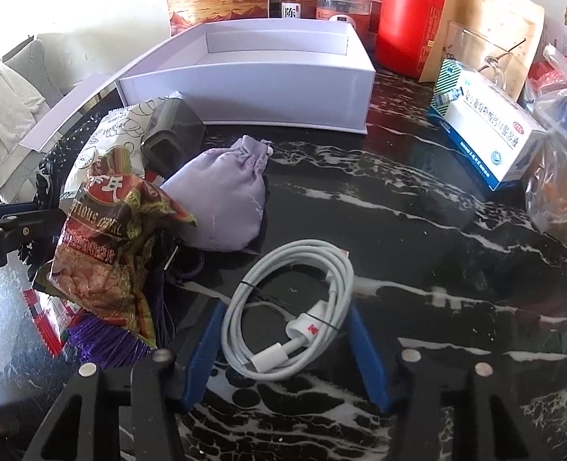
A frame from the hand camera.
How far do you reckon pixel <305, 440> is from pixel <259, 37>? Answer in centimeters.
Approximately 45 cm.

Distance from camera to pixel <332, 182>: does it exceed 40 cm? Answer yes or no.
no

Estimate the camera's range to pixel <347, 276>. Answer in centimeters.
Estimated at 12 cm.

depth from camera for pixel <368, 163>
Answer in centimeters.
The depth is 19 cm.

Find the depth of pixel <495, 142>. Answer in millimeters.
161 mm from the camera.

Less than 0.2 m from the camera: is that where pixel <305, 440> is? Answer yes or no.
yes

